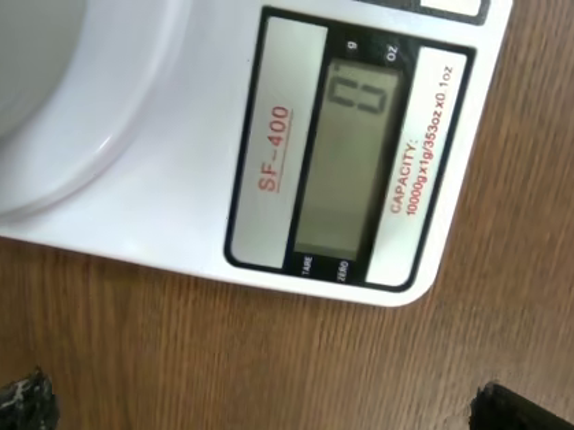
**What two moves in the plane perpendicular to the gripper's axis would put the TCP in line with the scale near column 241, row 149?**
It's 7 millimeters left and 43 millimeters up in the gripper's frame.

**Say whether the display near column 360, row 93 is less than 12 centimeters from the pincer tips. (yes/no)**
yes

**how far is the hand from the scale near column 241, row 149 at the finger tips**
That's about 65 millimeters.

